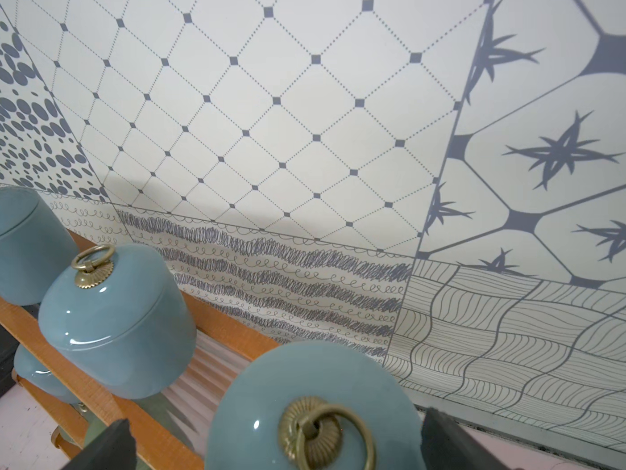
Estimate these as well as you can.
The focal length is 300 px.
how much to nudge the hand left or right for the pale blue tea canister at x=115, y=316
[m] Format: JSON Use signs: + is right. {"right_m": -0.089}
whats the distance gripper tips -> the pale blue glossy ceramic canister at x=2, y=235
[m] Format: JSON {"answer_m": 0.264}
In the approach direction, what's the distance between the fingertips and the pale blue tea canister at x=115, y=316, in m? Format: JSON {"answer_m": 0.071}
